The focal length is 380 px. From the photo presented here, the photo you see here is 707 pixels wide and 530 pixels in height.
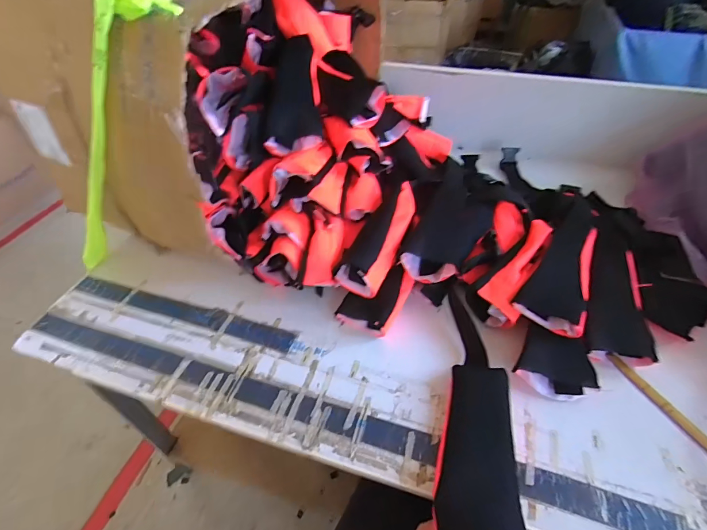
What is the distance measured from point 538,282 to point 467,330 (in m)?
0.180

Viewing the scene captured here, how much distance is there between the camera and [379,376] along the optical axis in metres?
0.583

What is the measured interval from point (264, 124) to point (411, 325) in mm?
414

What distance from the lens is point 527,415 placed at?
0.533 meters

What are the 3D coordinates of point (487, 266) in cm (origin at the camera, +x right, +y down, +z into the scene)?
(23.3, 0.3, 65.7)

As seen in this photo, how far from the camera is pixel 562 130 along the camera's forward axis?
2.927 feet

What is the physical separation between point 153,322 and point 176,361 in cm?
10.1

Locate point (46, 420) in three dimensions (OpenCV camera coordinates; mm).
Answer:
(-1047, 531, 1285)

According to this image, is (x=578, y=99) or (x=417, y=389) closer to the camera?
(x=417, y=389)

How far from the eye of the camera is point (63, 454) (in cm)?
123.9

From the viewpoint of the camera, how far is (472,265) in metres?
0.673

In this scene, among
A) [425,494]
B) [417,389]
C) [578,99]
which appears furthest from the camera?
[578,99]

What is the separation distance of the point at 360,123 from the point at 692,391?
70.7cm

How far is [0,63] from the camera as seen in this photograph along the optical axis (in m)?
0.575

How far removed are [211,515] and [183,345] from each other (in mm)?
763

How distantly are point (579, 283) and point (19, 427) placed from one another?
1.721 meters

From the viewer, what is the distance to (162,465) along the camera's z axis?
3.793 feet

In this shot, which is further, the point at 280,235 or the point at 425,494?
the point at 280,235

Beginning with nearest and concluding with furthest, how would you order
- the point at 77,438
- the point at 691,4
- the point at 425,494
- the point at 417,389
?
the point at 425,494, the point at 417,389, the point at 77,438, the point at 691,4

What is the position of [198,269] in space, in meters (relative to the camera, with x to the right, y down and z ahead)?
(-0.310, 0.010, 0.753)

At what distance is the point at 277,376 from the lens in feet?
1.910

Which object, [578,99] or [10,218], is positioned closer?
[578,99]

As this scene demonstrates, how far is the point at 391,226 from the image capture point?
635 mm
